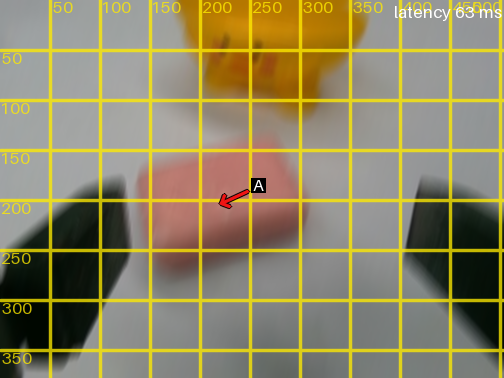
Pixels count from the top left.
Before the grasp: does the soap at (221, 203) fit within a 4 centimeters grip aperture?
No.
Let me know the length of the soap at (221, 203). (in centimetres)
7.4 centimeters.
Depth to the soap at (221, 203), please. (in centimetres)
15.6 centimeters.
